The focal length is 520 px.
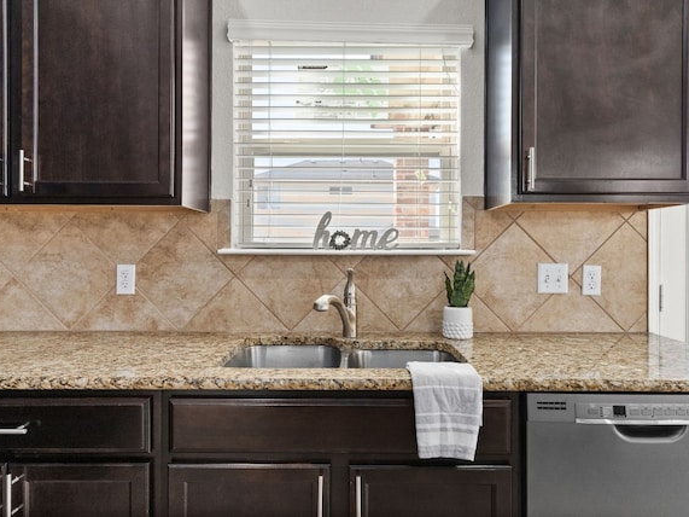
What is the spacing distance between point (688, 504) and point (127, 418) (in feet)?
4.74

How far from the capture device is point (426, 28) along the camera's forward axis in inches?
80.5

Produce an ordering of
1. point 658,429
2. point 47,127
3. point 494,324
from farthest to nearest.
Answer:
point 494,324 > point 47,127 > point 658,429

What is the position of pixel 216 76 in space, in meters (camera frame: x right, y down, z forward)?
(-0.50, -0.71, 2.06)

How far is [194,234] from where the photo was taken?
206 centimetres

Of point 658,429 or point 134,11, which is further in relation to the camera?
point 134,11

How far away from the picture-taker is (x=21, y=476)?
135 centimetres

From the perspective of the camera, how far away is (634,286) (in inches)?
80.5

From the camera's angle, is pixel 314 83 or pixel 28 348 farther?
pixel 314 83

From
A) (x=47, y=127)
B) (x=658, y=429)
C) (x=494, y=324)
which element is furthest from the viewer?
(x=494, y=324)

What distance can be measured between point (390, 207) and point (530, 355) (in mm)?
804

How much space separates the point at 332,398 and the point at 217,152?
3.79ft

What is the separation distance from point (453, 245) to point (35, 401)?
4.89ft

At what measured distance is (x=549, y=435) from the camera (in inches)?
52.2

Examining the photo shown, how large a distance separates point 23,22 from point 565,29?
172 cm

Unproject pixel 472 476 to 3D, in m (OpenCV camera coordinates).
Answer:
(0.33, 0.56, 1.34)

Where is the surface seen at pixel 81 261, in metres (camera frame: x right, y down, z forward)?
(-1.03, 0.01, 2.07)

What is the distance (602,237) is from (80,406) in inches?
74.4

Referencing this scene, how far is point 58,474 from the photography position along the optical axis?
4.44ft

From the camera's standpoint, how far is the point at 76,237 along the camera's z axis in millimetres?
2064

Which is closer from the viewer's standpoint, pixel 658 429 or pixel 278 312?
pixel 658 429

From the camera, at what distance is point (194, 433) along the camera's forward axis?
1.35 meters

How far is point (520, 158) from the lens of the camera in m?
1.69
